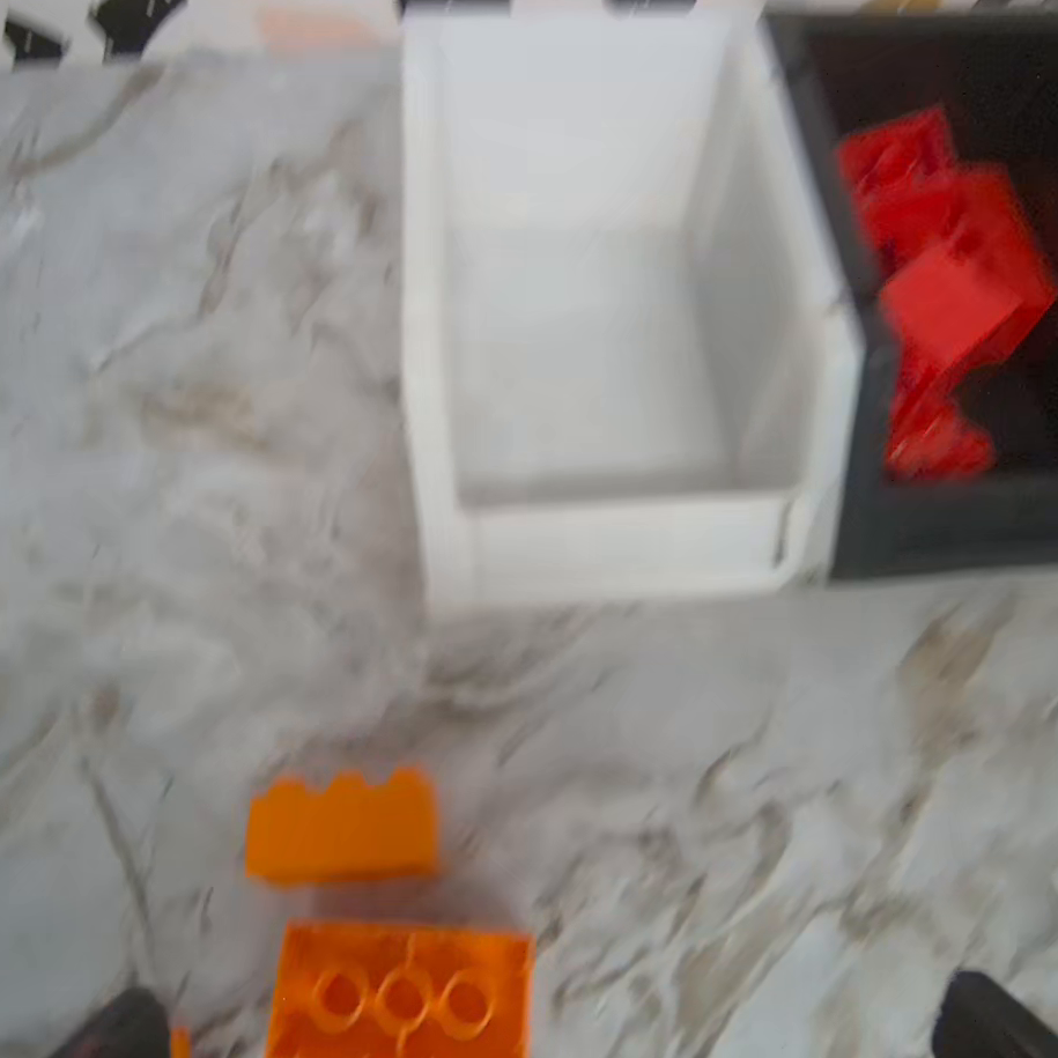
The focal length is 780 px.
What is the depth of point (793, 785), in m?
0.241
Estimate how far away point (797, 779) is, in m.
0.242
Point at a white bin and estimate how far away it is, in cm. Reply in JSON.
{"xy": [629, 334], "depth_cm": 30.2}
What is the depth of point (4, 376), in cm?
28.6
